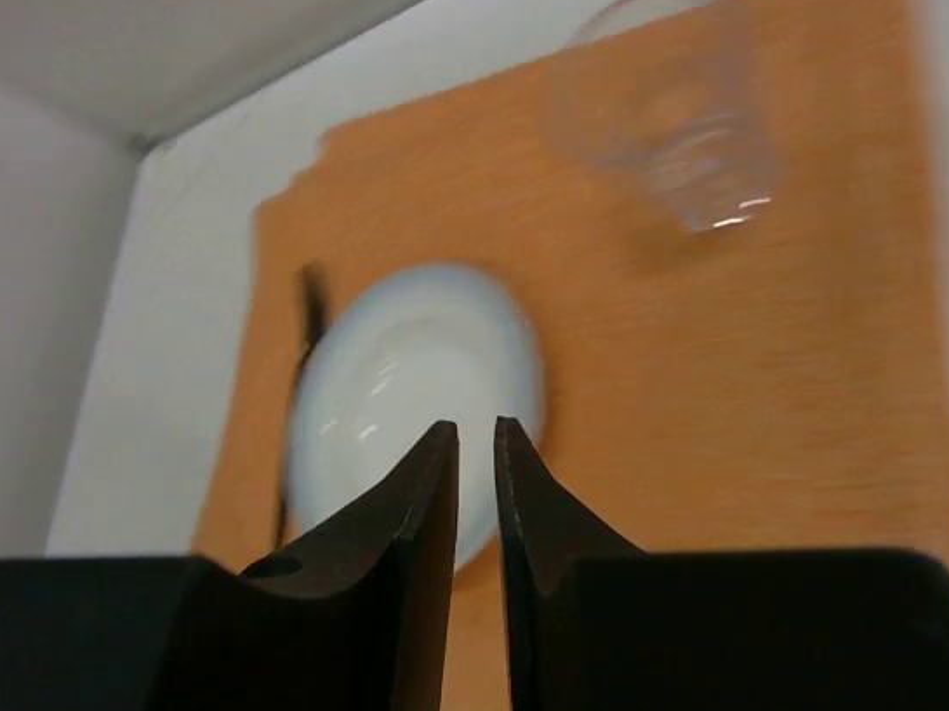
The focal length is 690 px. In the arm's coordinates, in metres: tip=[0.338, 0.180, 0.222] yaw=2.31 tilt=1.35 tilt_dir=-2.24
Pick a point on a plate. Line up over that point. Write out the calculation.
Plate: pixel (433, 345)
Spot straight below the gripper: (743, 538)
Gap right in the picture ≈ -0.160 m
Gap up in the picture ≈ 0.126 m
Picture right, in the arm's axes = (cos(yaw), sin(yaw)) = (cos(2.31), sin(2.31)) = (-0.674, 0.739)
Picture up, in the arm's axes = (-sin(yaw), cos(yaw)) = (-0.739, -0.674)
Move = gap right · picture right + gap up · picture up = -0.160 · (-0.674, 0.739) + 0.126 · (-0.739, -0.674) = (0.015, -0.203) m
Goal = tip + move = (0.338, 0.180) + (0.015, -0.203) = (0.353, -0.023) m
Distance to move = √(0.015² + (-0.203)²) = 0.204 m
Lined up already (within 0.02 m)? 0.204 ≥ 0.02, so no
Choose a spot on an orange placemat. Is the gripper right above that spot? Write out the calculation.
Orange placemat: pixel (749, 385)
Spot straight below the gripper: (743, 538)
Gap right in the picture ≈ 0.013 m
Gap up in the picture ≈ 0.064 m
Picture right, in the arm's axes = (cos(yaw), sin(yaw)) = (cos(2.31), sin(2.31)) = (-0.674, 0.739)
Picture up, in the arm's axes = (-sin(yaw), cos(yaw)) = (-0.739, -0.674)
Move = gap right · picture right + gap up · picture up = 0.013 · (-0.674, 0.739) + 0.064 · (-0.739, -0.674) = (-0.056, -0.034) m
Goal = tip + move = (0.338, 0.180) + (-0.056, -0.034) = (0.282, 0.146) m
Distance to move = √((-0.056)² + (-0.034)²) = 0.066 m
Lined up (within 0.02 m)? 0.066 ≥ 0.02, so no
